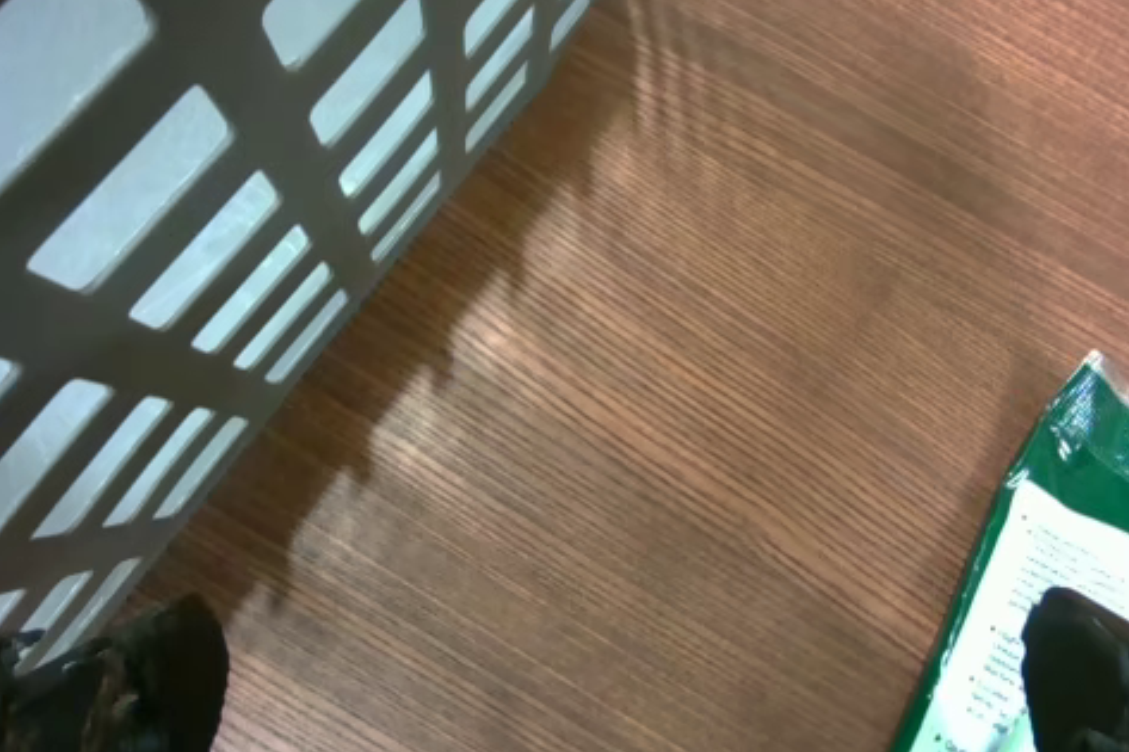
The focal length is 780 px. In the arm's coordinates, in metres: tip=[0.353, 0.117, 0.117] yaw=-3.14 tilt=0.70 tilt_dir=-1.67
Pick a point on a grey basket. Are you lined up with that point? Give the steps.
Grey basket: at (232, 82)
Where the gripper would land if lowered straight down: (590, 590)
Error right in the picture ≈ -0.053 m
Error up in the picture ≈ 0.068 m
Picture right, in the arm's axes = (cos(yaw), sin(yaw)) = (cos(-3.14), sin(-3.14)) = (-1.000, -0.002)
Picture up, in the arm's axes = (-sin(yaw), cos(yaw)) = (0.002, -1.000)
Move = error right × picture right + error up × picture up = -0.053 × (-1.000, -0.002) + 0.068 × (0.002, -1.000) = (0.053, -0.068) m
Target = tip + move = (0.353, 0.117) + (0.053, -0.068) = (0.406, 0.049) m
Length of the move = √(0.053² + (-0.068)²) = 0.086 m
Lined up (within 0.02 m)? 0.086 ≥ 0.02, so no
